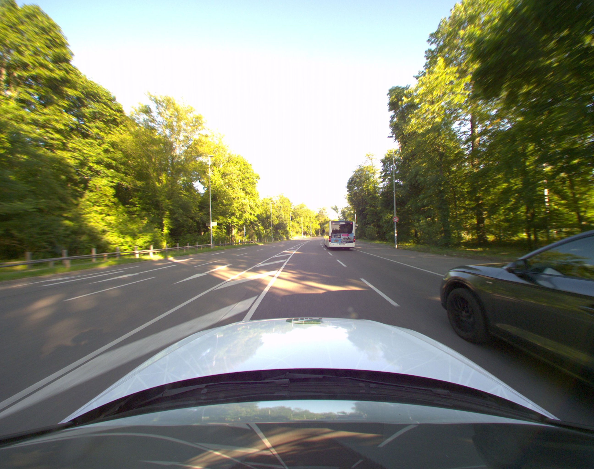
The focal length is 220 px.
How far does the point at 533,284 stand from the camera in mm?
2283

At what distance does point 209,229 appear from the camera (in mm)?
34745

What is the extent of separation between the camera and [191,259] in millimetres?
16847

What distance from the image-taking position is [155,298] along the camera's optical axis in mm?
5651

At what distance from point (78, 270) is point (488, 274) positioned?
1605 cm

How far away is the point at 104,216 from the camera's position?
1698cm

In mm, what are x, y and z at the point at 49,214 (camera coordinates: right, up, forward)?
(-16980, 1286, 15010)

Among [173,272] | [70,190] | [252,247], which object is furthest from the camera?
[252,247]

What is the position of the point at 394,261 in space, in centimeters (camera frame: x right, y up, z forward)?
(542, -161, 1294)

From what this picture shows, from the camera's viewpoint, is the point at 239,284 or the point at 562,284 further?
the point at 239,284

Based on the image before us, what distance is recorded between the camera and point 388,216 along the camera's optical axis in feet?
91.3

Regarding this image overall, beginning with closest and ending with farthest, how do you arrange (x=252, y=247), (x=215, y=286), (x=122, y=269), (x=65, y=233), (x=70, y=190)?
(x=215, y=286)
(x=122, y=269)
(x=65, y=233)
(x=70, y=190)
(x=252, y=247)

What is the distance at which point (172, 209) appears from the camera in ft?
79.6

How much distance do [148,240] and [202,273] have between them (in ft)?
47.3

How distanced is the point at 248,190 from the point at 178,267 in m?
28.3

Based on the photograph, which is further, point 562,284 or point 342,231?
point 342,231

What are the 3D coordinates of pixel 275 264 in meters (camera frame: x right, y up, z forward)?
(-1.44, -1.69, 12.25)

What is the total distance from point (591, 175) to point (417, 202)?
12.3 metres

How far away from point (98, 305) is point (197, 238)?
3023 cm

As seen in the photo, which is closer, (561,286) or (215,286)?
(561,286)

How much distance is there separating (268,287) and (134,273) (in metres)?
7.23

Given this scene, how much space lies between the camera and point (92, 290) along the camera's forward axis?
22.8ft

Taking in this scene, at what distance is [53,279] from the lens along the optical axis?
9558 mm
